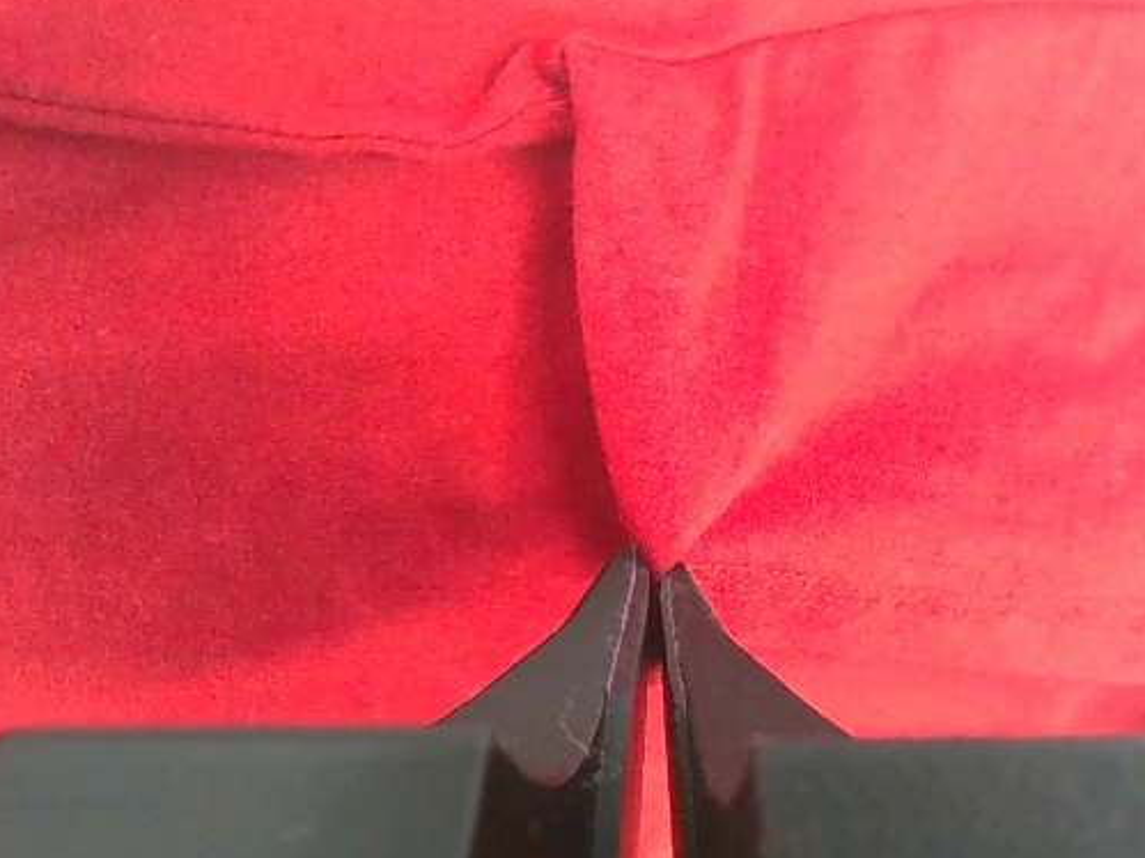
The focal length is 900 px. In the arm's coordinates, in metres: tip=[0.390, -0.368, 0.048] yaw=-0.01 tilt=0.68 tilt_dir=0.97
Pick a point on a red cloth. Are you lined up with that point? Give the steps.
Red cloth: pixel (891, 267)
Spot straight below the gripper: (593, 522)
Error right in the image: about 0.058 m
Error up in the image: about 0.047 m
Image right, in the arm's axes = (cos(yaw), sin(yaw)) = (cos(-0.01), sin(-0.01)) = (1.000, -0.010)
Image up, in the arm's axes = (-sin(yaw), cos(yaw)) = (0.010, 1.000)
Move = error right * image right + error up * image up = 0.058 * (1.000, -0.010) + 0.047 * (0.010, 1.000) = (0.058, 0.046) m
Target = tip + move = (0.390, -0.368) + (0.058, 0.046) = (0.448, -0.322) m
Length of the move = sqrt(0.058^2 + 0.046^2) = 0.074 m
Lined up (within 0.02 m)? 0.074 >= 0.02, so no
